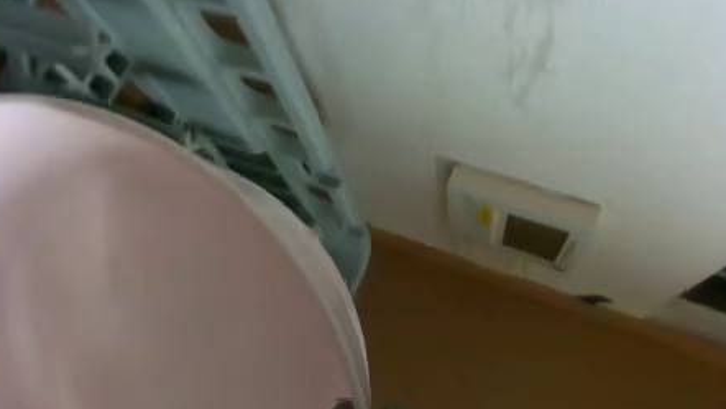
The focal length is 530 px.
<question>Report the point-to-point distance between the surface at 138,390 and the plate @ 59,303.</question>
<answer>30 millimetres</answer>
<question>Check which of the surface at 138,390 and the surface at 533,170 is farther from the camera.</question>
<answer>The surface at 533,170</answer>
<question>Compare the depth of the plate @ 59,303 and the surface at 552,211. Which is farther?</question>
<answer>The surface at 552,211</answer>
<question>The surface at 503,224 further away than the surface at 291,399? Reply YES or NO.</question>
<answer>YES</answer>
<question>Between the surface at 583,247 and the surface at 501,69, which is further from where the shot was taken?</question>
<answer>The surface at 583,247</answer>
